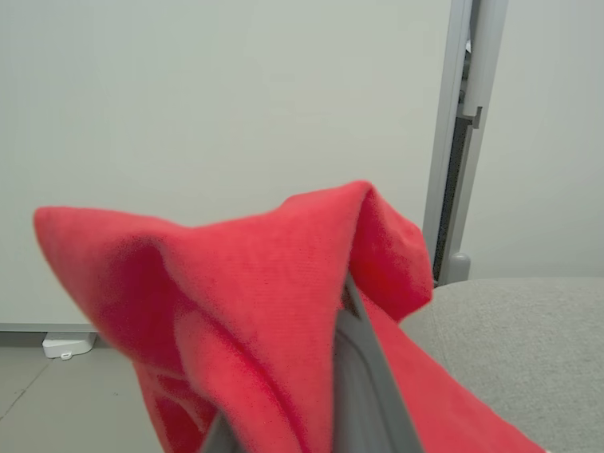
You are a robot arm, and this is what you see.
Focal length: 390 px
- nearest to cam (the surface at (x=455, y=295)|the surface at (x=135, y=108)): the surface at (x=455, y=295)
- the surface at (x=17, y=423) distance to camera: 0.677 metres
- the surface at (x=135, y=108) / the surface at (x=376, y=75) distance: 0.375 metres
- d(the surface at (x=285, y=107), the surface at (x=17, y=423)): 0.715 metres
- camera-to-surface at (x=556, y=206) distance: 0.660 metres
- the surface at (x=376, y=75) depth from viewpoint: 0.589 metres
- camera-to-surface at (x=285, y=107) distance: 0.614 metres
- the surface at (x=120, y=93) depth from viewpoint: 0.614 metres
